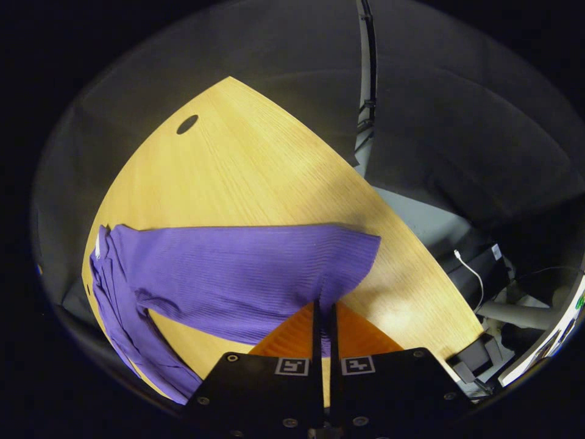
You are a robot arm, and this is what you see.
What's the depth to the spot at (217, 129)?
about 25.2 centimeters
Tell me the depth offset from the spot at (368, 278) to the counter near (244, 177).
about 6.1 centimeters
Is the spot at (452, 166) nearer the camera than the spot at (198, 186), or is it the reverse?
the spot at (198, 186)
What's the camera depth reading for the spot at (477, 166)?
about 37.9 centimeters
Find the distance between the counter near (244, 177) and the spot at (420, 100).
about 55.1 centimeters
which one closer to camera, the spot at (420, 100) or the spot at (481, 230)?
the spot at (420, 100)
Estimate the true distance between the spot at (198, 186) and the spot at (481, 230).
about 100.5 centimeters
